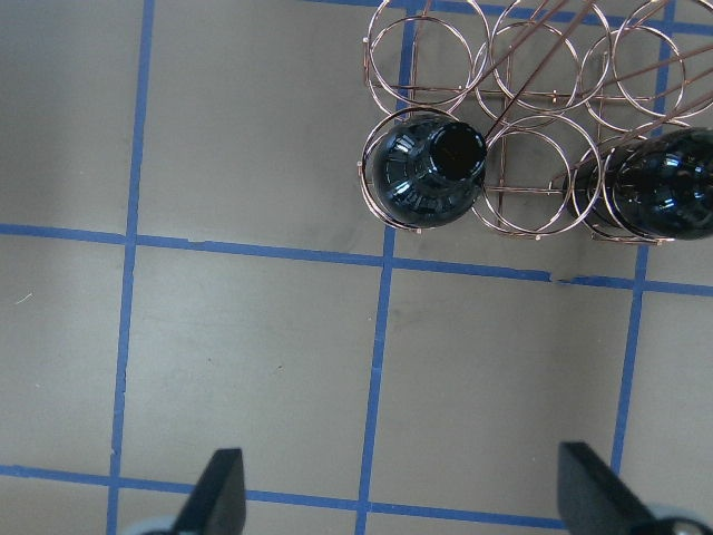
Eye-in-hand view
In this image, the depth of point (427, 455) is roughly 49.7 cm.
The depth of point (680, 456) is 49.2 cm.
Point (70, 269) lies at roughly 49.3 cm from the camera.
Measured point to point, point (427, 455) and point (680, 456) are 24.3 cm apart.
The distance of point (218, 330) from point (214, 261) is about 6.6 cm.
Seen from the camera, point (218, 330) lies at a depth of 49.4 cm.
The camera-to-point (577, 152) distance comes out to 47.6 cm.
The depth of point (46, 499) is 50.7 cm.
